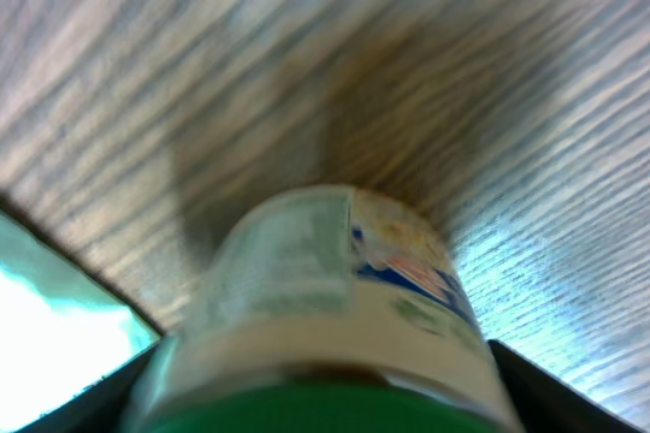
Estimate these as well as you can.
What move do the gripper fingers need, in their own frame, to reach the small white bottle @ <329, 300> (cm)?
0 cm to the left, then 3 cm up, then 2 cm back
